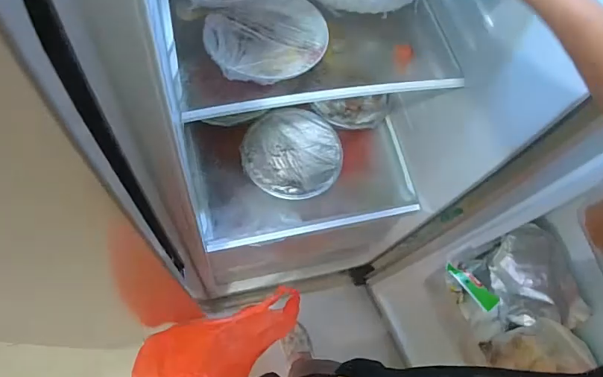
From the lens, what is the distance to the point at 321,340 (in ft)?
4.449

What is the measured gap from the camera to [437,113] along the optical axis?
0.795m

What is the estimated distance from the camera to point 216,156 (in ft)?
2.907

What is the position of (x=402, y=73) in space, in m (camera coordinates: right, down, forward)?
(0.187, -0.215, 0.818)

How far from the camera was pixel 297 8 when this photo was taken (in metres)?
0.662

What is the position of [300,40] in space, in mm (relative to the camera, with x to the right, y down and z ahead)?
(-1, -212, 627)

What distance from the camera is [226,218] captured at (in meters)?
0.897

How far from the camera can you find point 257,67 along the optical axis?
1.937 feet

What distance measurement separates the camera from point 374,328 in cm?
134.3

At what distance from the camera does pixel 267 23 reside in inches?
24.78

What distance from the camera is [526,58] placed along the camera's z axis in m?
0.546
